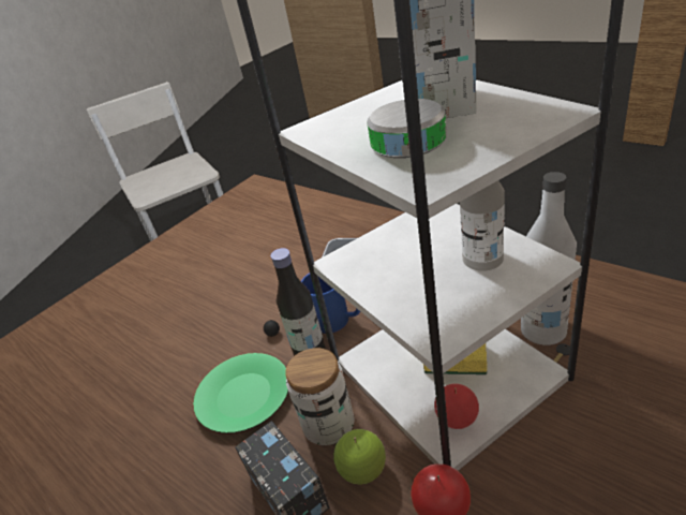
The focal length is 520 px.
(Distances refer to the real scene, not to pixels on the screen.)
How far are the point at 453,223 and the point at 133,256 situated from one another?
0.893m

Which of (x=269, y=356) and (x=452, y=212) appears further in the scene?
(x=269, y=356)

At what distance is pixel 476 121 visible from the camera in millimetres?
597

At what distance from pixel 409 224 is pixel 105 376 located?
0.657 meters

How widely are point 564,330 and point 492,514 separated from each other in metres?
0.340

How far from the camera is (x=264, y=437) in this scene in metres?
0.742

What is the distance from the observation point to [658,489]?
2.190 ft

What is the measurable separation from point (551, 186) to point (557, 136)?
209mm

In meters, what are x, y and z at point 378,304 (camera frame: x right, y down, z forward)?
(0.048, 0.062, 0.699)

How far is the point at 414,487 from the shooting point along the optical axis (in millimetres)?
669

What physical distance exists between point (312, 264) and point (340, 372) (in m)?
0.166

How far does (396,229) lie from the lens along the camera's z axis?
2.737 ft

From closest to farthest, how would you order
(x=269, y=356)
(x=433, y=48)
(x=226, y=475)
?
(x=433, y=48) → (x=226, y=475) → (x=269, y=356)

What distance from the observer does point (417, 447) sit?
0.774 meters

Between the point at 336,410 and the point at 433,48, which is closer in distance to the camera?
the point at 433,48

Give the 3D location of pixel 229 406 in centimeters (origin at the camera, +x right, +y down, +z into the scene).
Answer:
(-19.3, 25.4, 89.4)

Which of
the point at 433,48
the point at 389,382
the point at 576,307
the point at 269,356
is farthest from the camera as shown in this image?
the point at 269,356

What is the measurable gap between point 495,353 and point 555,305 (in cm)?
12.5

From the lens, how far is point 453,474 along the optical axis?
663mm

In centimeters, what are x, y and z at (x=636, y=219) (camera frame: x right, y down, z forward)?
(139.5, -18.1, 248.7)

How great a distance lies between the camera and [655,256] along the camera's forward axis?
7.405 feet

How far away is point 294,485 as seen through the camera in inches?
26.55
